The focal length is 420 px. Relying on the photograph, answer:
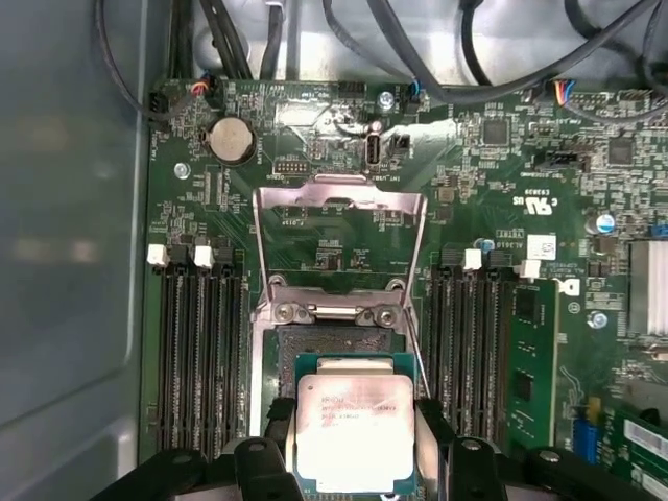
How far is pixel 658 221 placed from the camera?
0.190m

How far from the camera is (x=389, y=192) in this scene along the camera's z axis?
0.630 ft

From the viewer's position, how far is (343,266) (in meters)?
0.192

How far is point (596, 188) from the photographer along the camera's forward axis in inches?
7.49

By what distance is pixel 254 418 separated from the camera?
0.623 feet

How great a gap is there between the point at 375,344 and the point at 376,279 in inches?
1.17

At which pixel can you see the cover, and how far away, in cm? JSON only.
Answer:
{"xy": [343, 188], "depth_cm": 19.1}

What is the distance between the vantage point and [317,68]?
208mm

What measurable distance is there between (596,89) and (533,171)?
0.049m

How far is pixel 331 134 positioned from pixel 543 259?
11.4 cm

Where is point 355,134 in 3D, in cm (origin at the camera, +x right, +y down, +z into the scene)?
(1.1, -5.6, 19.3)

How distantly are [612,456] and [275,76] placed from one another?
229 millimetres

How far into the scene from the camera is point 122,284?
18.1cm

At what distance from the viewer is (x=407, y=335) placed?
18.8 centimetres

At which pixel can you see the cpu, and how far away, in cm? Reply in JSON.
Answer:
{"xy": [355, 431], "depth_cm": 15.2}

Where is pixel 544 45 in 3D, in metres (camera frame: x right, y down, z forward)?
(0.107, -0.105, 0.205)

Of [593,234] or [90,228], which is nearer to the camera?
[90,228]

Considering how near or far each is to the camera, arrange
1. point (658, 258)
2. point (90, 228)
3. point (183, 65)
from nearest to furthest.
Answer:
point (90, 228) → point (658, 258) → point (183, 65)

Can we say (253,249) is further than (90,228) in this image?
Yes
